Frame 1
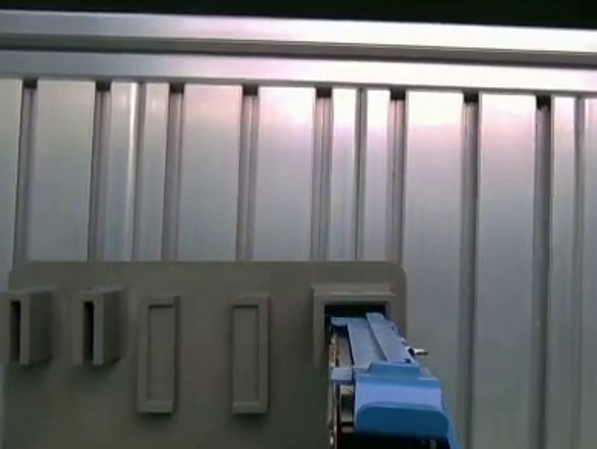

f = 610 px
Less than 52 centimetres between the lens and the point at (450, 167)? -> Yes
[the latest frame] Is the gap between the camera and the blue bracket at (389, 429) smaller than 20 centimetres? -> Yes
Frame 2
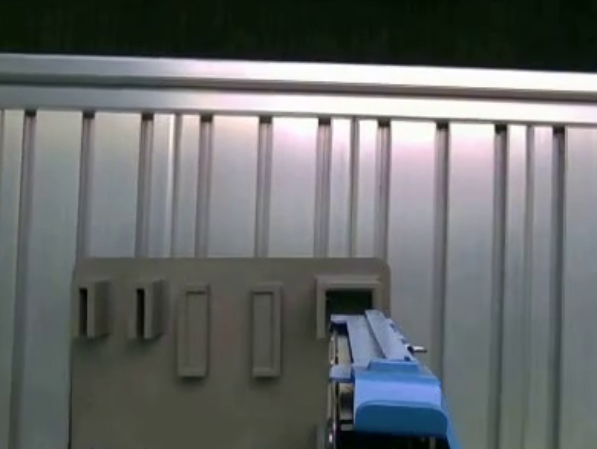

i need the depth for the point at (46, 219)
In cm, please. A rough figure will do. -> 41
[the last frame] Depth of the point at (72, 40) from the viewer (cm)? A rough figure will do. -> 126
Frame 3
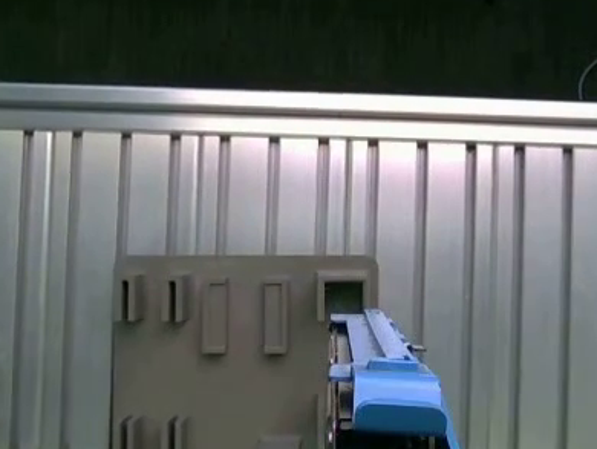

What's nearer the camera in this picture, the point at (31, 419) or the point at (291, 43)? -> point at (31, 419)
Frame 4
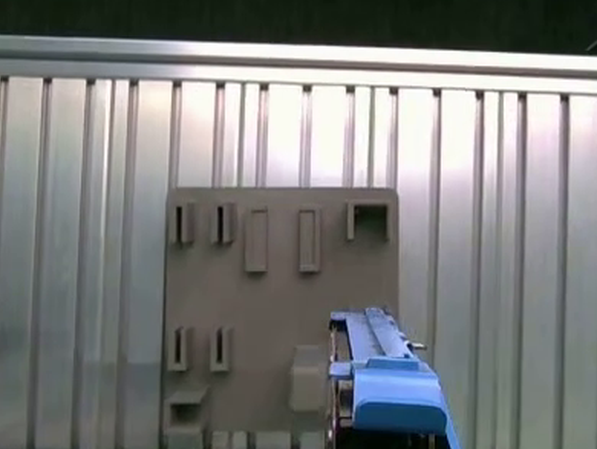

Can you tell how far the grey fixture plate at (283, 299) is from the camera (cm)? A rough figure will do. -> 54
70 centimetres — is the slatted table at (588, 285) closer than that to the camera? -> Yes
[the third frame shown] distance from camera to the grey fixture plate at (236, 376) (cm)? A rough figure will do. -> 47
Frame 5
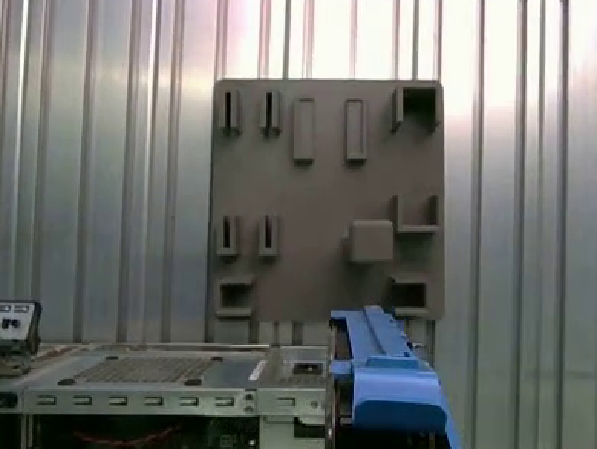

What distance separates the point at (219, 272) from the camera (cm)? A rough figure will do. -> 55
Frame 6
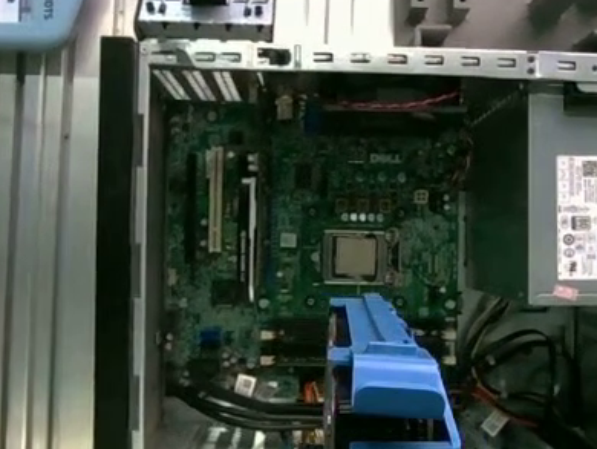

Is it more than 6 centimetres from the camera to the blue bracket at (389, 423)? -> Yes
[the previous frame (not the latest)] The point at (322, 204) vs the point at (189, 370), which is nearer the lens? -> point at (189, 370)
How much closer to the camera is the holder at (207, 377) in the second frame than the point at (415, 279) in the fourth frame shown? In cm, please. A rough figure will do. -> 15
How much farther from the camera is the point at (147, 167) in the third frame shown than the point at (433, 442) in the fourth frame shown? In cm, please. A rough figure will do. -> 38
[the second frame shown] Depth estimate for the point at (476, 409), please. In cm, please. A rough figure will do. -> 39
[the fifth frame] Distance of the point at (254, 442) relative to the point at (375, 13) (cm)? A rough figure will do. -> 40
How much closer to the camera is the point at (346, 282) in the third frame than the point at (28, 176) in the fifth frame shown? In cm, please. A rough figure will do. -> 11
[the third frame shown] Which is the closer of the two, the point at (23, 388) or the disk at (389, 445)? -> disk at (389, 445)
